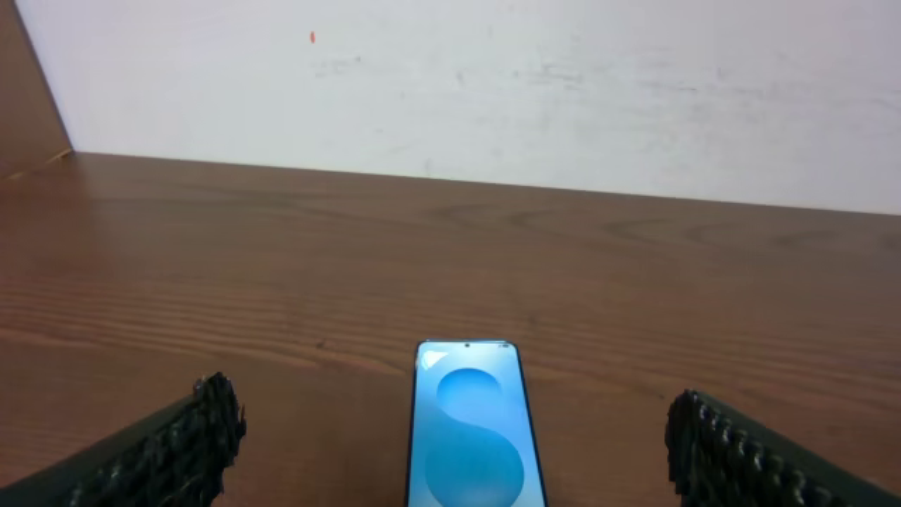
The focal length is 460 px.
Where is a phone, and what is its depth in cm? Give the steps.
Location: (473, 465)
Opposite edges: (411, 423), (530, 423)
Span in pixels = 530 - 411 = 119 px
Actual span ≈ 7.3 cm
Distance from the camera = focal length × actual span / span in pixels = 460 × 7.3 / 119 = 28.2 cm
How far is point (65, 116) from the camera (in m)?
0.619
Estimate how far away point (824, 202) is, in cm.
61.0
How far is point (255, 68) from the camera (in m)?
0.568
